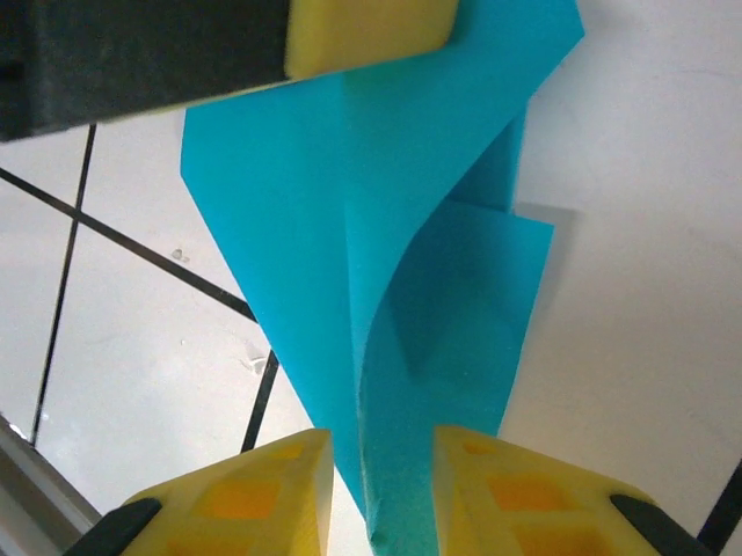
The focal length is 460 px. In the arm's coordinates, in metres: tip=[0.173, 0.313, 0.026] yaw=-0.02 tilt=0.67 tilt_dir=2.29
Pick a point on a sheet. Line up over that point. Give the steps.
Sheet: at (302, 197)
Spot straight below the gripper: (402, 436)
Gap right in the picture: about -0.026 m
Gap up in the picture: about 0.056 m
Picture right, in the arm's axes = (cos(yaw), sin(yaw)) = (cos(-0.02), sin(-0.02)) = (1.000, -0.020)
Picture up, in the arm's axes = (-sin(yaw), cos(yaw)) = (0.020, 1.000)
Move = gap right * picture right + gap up * picture up = -0.026 * (1.000, -0.020) + 0.056 * (0.020, 1.000) = (-0.025, 0.057) m
Target = tip + move = (0.173, 0.313) + (-0.025, 0.057) = (0.148, 0.370) m
Distance to move = sqrt((-0.025)^2 + 0.057^2) = 0.062 m
Lined up to begin with (within 0.02 m)? 0.062 >= 0.02, so no
